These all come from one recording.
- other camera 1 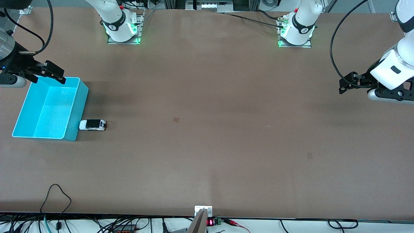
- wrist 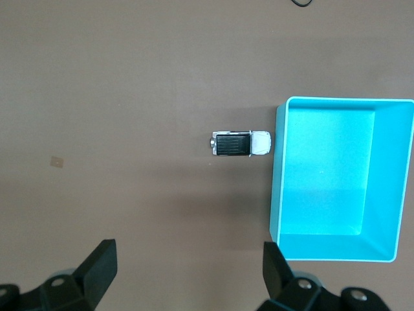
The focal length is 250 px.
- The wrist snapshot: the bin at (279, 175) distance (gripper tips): 14.3 in.
